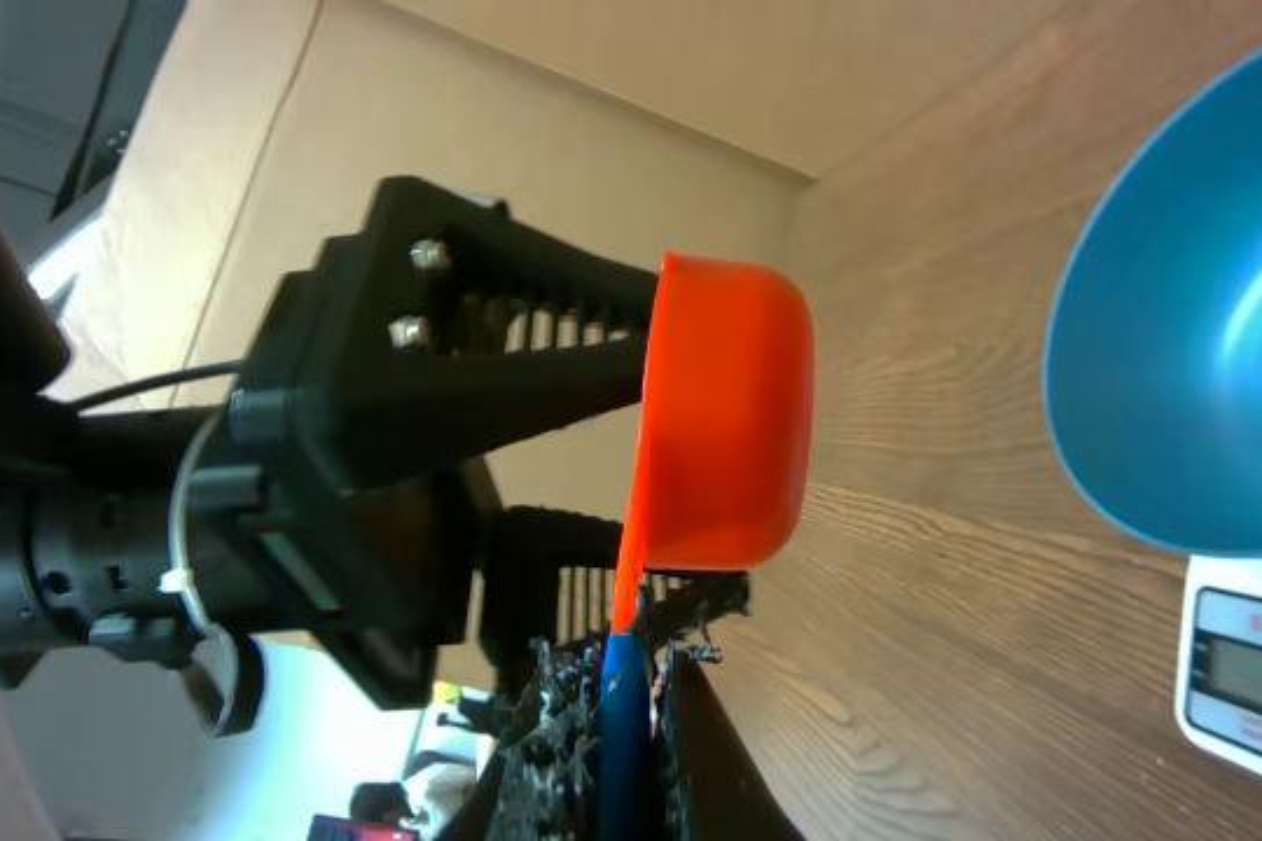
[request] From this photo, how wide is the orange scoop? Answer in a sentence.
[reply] The physical width of the orange scoop comes out to 2.7 cm.
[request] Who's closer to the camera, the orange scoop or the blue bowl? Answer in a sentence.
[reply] Comparing the orange scoop with the blue bowl, the nearer to the camera is the orange scoop.
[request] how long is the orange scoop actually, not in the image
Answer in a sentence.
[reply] Measured along its longest side, the orange scoop is about 4.8 cm.
